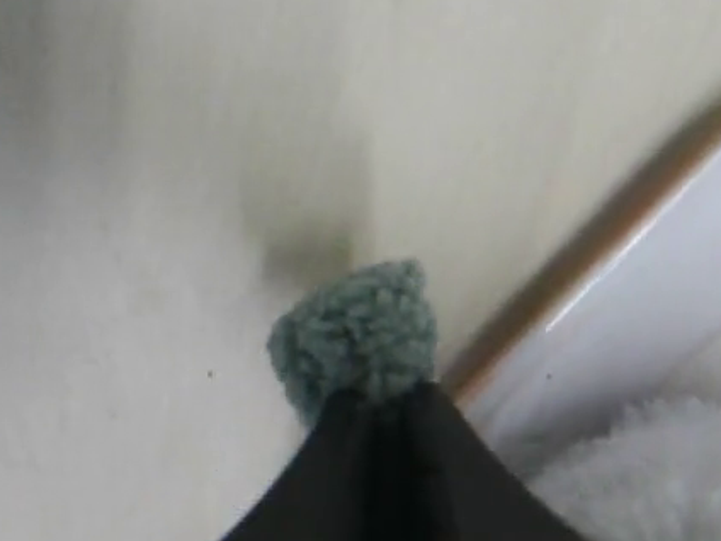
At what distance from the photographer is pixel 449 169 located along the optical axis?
0.150 meters

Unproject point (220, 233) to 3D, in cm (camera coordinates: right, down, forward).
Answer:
(-2.4, -0.6, 14.1)

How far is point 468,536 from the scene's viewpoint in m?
0.077

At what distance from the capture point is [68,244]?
0.132 meters

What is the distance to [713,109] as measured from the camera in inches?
6.47

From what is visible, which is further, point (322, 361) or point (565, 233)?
point (565, 233)

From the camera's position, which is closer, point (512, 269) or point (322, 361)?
point (322, 361)

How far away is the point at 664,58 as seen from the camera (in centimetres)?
15.4

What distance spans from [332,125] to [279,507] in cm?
7.2

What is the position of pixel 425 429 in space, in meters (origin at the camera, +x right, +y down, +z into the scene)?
(0.008, 0.019, 0.101)

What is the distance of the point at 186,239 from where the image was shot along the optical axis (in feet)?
0.456

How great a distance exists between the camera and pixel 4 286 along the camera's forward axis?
132 mm

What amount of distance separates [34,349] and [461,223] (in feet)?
0.257

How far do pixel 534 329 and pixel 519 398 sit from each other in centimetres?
1.9

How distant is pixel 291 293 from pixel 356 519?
0.074 metres

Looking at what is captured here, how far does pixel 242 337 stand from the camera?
0.153m

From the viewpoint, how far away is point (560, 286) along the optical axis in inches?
6.79

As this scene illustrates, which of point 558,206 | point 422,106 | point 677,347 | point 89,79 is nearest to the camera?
point 89,79

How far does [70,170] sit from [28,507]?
6.8 centimetres

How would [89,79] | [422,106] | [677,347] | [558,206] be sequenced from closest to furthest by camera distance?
[89,79] → [422,106] → [558,206] → [677,347]

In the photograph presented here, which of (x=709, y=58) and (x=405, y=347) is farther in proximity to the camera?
(x=709, y=58)

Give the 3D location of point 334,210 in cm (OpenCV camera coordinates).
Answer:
(-0.5, -1.1, 14.6)
